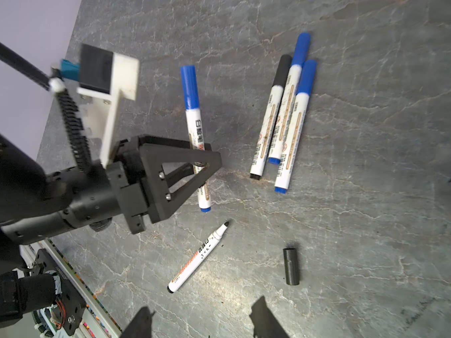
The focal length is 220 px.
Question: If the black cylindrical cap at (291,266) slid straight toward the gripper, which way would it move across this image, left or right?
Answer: left

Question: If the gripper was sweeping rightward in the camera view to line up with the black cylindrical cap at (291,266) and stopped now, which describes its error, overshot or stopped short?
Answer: stopped short

